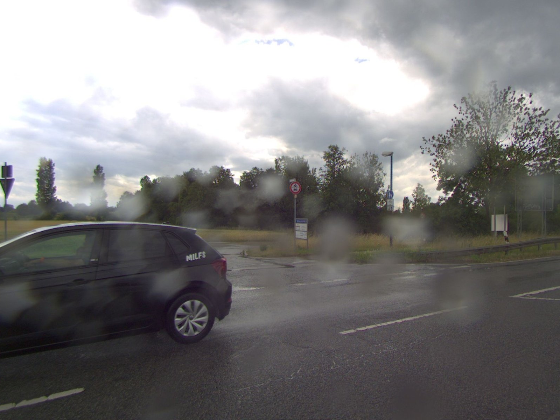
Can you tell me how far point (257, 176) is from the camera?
58.1m

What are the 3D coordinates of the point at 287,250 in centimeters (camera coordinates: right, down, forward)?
(38, 193, 1701)

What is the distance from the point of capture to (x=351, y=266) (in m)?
11.0

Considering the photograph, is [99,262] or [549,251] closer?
[99,262]

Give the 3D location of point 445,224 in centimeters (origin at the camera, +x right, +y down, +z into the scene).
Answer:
(2135, 186, 4436)

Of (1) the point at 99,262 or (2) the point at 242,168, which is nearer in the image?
(1) the point at 99,262

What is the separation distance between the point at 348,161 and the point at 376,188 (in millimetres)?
4838

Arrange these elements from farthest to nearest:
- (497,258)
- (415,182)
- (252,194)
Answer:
(252,194)
(415,182)
(497,258)

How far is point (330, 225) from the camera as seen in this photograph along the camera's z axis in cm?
3920

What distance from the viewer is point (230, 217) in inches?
2558

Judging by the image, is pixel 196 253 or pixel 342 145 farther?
pixel 342 145

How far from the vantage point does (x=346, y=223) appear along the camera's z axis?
1591 inches

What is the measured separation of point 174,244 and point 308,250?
13.3 m

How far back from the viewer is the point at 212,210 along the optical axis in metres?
64.9

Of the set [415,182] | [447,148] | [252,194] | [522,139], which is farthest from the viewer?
[252,194]

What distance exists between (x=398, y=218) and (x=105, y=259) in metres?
42.6

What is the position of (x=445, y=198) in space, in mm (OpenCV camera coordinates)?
(22737, -1520, 47146)

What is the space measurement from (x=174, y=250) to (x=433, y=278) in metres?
6.50

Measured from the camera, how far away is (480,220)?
45.6m

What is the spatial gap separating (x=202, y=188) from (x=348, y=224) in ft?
111

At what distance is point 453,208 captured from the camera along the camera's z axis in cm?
4593

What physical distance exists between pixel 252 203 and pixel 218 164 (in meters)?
14.4

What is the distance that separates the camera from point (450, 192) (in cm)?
4714
